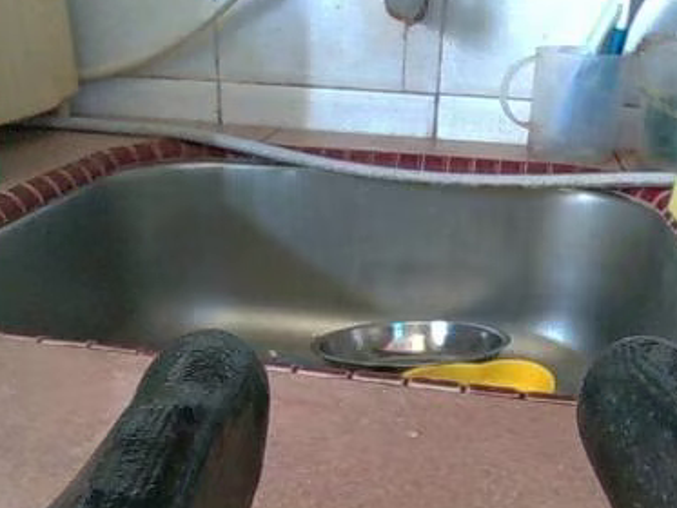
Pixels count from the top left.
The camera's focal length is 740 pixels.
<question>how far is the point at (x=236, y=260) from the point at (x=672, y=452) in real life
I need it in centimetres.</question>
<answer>52.9 centimeters</answer>
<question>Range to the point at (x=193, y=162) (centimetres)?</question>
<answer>57.7 centimeters</answer>
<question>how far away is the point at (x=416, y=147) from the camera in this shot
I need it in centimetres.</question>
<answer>58.6 centimeters</answer>
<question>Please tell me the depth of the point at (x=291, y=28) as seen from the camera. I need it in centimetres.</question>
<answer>61.8 centimeters</answer>
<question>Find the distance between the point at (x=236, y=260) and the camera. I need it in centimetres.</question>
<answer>59.1 centimeters</answer>
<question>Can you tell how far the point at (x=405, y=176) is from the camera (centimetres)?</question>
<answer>53.7 centimeters</answer>
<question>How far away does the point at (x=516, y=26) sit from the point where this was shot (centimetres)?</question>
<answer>58.1 centimeters</answer>
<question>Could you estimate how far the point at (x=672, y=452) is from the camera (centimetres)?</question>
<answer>7.5 centimeters</answer>
